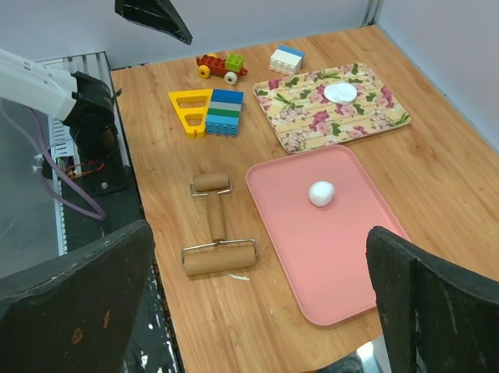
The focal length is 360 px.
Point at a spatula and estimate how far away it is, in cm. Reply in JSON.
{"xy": [361, 370], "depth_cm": 48.7}
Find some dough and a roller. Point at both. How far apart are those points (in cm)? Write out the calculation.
Dough: pixel (322, 190), depth ≈ 61.3 cm
Roller: pixel (231, 256), depth ≈ 55.4 cm
Gap in the image plane ≈ 18.0 cm
Depth gap = 61.3 - 55.4 = 5.9 cm
Total distance = √(gap in the image plane² + depth gap²) = √(18.0² + 5.9²) = 18.9 cm
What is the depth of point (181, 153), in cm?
68.1
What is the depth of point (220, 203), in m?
0.608
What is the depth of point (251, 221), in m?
0.610
